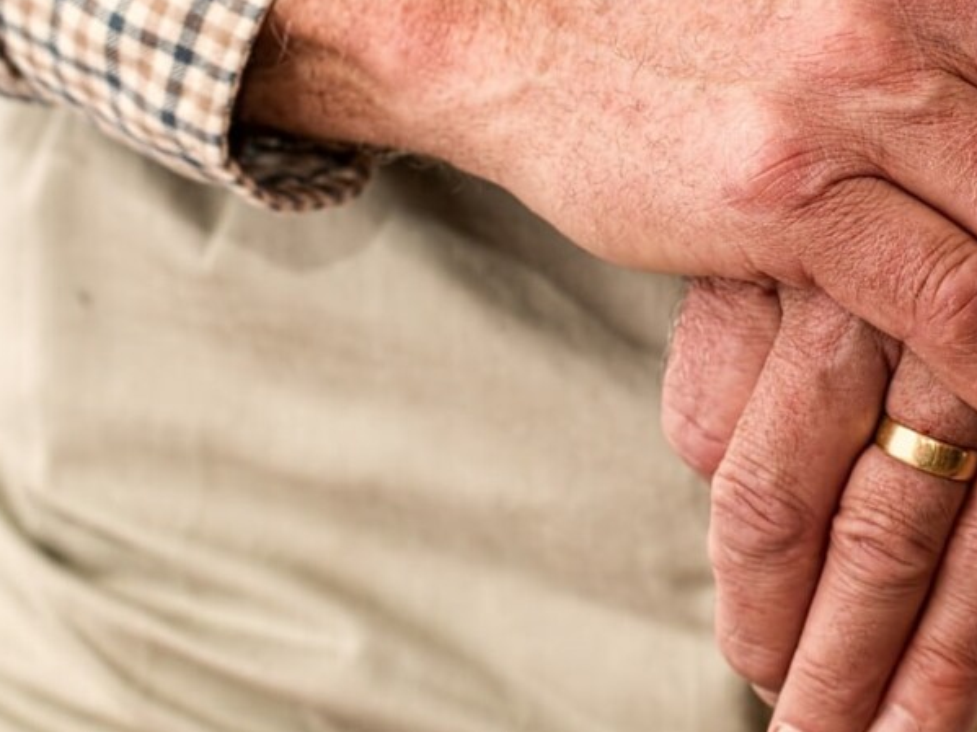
Prompt: How long is the gold wedding ring located at [927, 452] in reality? Use centimetres. Reply in plain English.
Response: Approximately 2.1 cm.

Prompt: what is distance of the gold wedding ring located at [927, 452] to the camera
Use centimetres. Reply in plain English.
Response: Somewhere near 56.8 cm.

